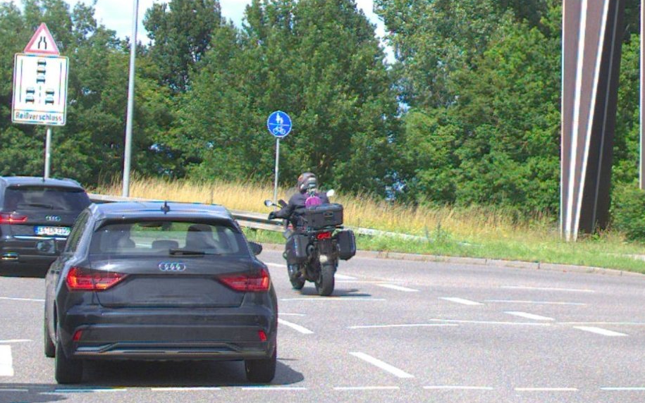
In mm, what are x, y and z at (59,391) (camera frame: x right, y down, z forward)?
(-1980, 1425, 18245)

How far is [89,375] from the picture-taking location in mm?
18079

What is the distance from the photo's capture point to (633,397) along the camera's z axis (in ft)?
60.3

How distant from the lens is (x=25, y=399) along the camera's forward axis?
58.0ft

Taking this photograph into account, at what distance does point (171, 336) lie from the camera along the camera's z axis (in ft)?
58.9

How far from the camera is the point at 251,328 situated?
18092 millimetres

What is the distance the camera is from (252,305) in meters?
18.1

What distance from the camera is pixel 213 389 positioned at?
18.4 metres

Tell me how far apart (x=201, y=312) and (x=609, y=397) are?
3.15 metres

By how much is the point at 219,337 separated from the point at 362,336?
7.19 m

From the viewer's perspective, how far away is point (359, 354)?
22.4 metres

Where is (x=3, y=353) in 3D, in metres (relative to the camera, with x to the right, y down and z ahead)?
(-2.83, 1.34, 21.54)

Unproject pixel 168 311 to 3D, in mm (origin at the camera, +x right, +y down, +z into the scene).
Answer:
(-1138, 815, 17937)

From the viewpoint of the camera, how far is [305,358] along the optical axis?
71.4ft
